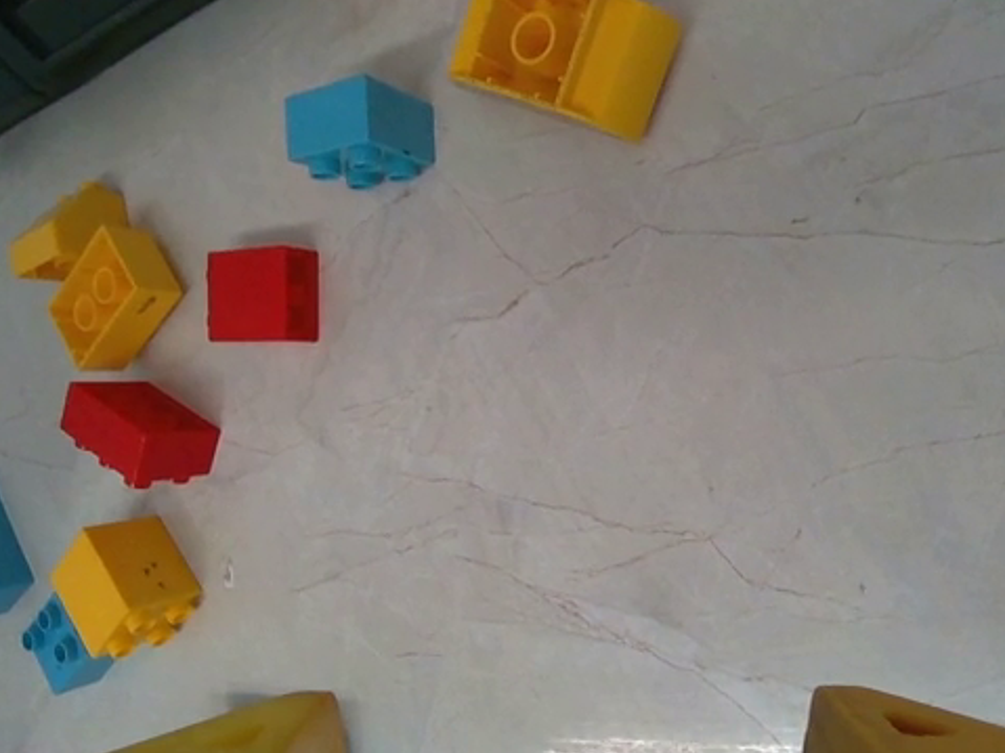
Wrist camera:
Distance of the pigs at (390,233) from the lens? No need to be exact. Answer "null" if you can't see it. null
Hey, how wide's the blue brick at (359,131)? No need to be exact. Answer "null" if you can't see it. Approximately 4 centimetres.
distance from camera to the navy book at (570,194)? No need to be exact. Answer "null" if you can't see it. null
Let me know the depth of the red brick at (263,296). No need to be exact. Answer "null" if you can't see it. Estimated at 27 centimetres.
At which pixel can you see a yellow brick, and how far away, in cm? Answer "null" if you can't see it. (567,49), 22 centimetres
